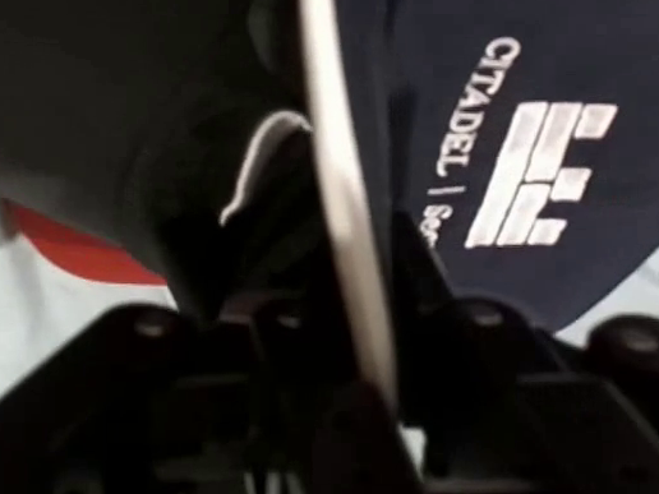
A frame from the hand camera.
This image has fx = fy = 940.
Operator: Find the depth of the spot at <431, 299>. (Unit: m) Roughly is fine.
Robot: 0.14 metres.
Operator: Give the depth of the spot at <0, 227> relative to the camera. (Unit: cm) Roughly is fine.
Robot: 32 centimetres.
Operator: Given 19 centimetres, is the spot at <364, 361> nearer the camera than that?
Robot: Yes.
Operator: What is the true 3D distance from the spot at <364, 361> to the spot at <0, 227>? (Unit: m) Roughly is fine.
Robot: 0.23 metres.
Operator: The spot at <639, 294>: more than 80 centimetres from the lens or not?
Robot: No.
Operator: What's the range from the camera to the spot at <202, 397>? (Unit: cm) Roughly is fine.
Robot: 11 centimetres.
